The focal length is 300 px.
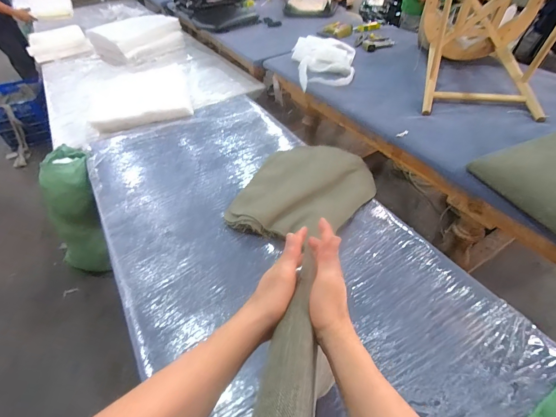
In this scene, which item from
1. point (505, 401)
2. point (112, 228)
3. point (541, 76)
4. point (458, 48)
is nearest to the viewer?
point (505, 401)

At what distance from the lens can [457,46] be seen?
4.823 ft

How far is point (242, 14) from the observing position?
7.779 feet

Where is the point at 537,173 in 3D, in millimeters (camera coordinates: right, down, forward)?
(720, -98, 832)

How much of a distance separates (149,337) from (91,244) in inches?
40.21

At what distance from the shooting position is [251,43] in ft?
6.82

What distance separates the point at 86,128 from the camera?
5.279 feet

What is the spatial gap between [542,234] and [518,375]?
39.2cm

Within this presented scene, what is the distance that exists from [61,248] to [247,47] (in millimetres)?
1758

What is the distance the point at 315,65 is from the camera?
5.118 ft

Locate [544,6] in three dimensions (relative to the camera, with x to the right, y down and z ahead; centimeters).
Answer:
(130.0, -98.5, 146.5)

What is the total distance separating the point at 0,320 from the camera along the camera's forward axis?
155.7 centimetres

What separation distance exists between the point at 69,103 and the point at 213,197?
1380 mm

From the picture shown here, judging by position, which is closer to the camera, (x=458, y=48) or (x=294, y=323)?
(x=294, y=323)

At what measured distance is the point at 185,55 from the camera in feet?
7.74

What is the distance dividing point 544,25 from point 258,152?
1.53 m

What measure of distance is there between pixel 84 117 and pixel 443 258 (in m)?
1.95

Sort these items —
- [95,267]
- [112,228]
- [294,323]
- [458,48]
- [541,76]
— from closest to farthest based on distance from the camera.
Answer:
1. [294,323]
2. [112,228]
3. [541,76]
4. [458,48]
5. [95,267]

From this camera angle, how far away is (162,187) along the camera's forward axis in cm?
122.3

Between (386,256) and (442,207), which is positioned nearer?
(386,256)

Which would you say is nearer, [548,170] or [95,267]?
[548,170]

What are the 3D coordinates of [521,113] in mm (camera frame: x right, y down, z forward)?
(967, -376, 1190)

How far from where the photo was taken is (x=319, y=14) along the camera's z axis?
227.4 centimetres
